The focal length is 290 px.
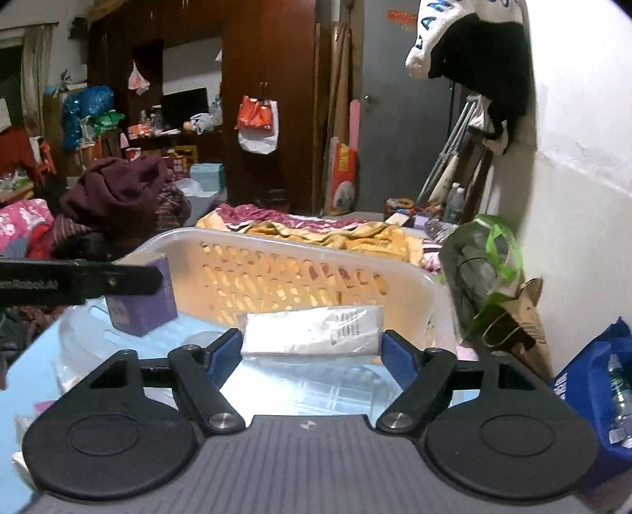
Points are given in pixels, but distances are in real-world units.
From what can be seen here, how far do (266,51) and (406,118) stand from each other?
4.166 ft

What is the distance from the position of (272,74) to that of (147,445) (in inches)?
95.38

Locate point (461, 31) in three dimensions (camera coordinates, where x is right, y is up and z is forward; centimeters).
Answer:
(50.0, 77.9, 65.9)

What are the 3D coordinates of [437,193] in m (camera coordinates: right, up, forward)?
(0.713, 0.403, 1.552)

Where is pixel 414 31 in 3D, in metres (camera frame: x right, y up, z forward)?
(0.833, 1.907, 1.741)

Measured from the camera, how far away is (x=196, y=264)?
12.01 inches

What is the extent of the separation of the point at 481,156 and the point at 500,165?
0.14 meters

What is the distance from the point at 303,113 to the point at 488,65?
1.57 meters

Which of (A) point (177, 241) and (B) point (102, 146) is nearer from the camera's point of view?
(A) point (177, 241)

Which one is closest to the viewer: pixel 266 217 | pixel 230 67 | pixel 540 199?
pixel 540 199

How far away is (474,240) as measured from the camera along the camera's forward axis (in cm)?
73.7

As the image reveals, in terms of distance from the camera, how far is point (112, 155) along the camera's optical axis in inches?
93.14

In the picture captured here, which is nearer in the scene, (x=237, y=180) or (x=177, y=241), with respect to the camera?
(x=177, y=241)

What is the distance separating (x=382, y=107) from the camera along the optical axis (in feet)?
7.13

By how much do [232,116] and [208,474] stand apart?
100.50 inches

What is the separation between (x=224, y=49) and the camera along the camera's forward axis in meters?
1.86

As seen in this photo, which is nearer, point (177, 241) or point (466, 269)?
point (177, 241)

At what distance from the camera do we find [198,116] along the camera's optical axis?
234.4 centimetres

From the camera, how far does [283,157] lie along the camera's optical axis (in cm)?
226.0

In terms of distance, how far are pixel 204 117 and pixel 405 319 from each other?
2.68 meters

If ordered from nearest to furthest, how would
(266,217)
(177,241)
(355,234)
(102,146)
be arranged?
(177,241)
(355,234)
(266,217)
(102,146)

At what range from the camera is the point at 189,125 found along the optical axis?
235.3cm

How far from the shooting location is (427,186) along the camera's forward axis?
1.65m
